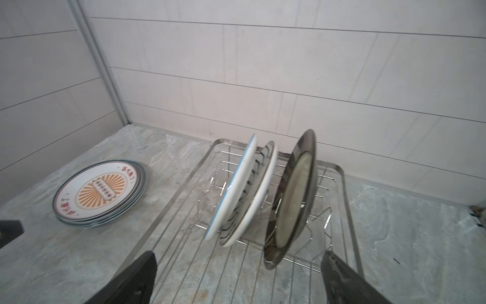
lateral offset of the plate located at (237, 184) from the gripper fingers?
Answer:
Right 0.007 meters.
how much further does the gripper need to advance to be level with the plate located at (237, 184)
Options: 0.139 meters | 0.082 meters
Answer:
0.139 meters
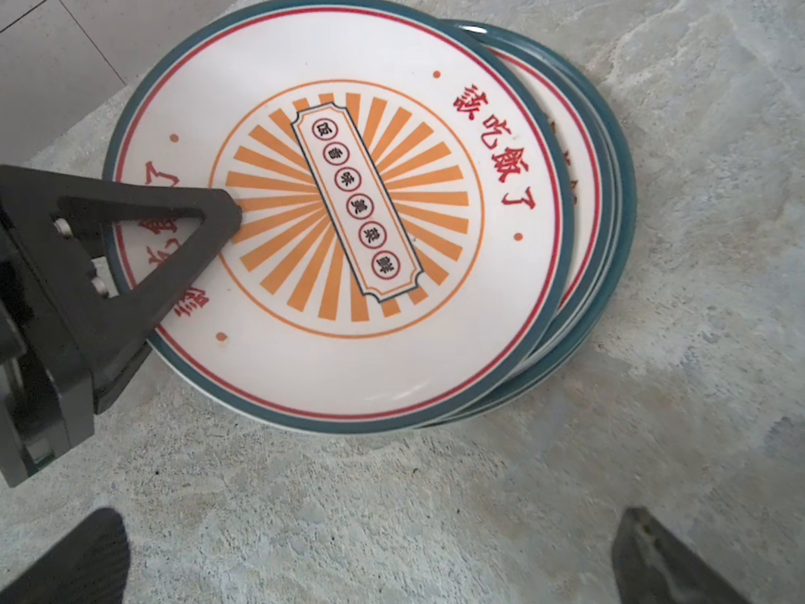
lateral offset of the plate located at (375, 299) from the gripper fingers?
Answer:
Right 0.009 meters.
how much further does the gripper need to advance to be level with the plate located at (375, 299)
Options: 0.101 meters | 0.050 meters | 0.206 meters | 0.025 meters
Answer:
0.101 meters
